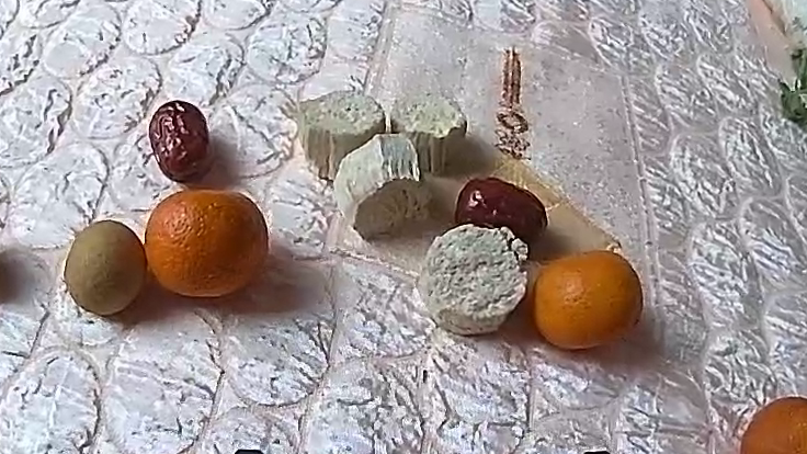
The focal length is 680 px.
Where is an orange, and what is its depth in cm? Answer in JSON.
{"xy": [206, 243], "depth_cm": 16.0}
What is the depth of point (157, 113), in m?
0.20
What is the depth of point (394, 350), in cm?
18.3
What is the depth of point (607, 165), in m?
0.24
